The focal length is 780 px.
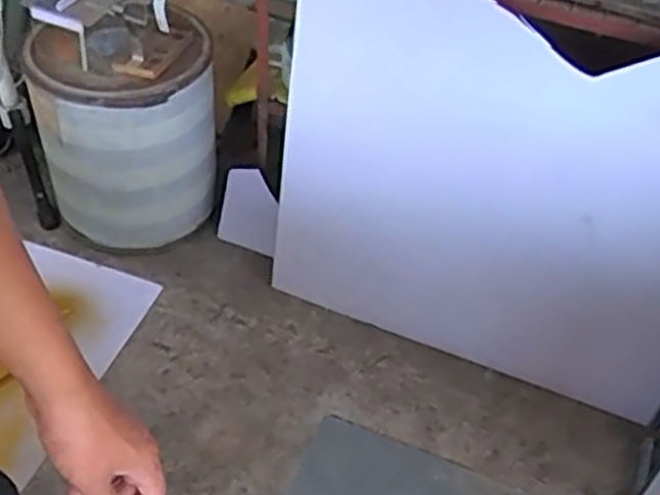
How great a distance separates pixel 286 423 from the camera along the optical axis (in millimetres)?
1590

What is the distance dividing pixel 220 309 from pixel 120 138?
17.14 inches

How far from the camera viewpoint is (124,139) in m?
1.661

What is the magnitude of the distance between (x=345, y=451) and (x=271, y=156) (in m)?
1.198

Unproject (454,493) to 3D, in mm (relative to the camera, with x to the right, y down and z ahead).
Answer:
(108, 214, 680)

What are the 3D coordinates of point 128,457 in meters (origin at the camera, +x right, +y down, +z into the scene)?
(-0.148, 0.155, 0.574)

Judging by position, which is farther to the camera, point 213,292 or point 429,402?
point 213,292

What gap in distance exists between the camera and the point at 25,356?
1.704 feet

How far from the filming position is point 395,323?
6.673ft

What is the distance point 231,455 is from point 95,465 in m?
1.010

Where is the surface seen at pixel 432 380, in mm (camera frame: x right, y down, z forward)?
(214, 281, 1646)

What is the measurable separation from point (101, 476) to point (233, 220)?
4.520 feet

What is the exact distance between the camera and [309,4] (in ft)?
4.780

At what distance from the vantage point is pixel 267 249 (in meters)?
1.934

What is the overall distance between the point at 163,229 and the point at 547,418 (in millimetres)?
967

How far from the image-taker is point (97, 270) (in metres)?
1.046

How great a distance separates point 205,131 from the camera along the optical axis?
1839 millimetres

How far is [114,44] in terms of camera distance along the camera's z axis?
1.708 m

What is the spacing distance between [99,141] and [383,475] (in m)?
1.179
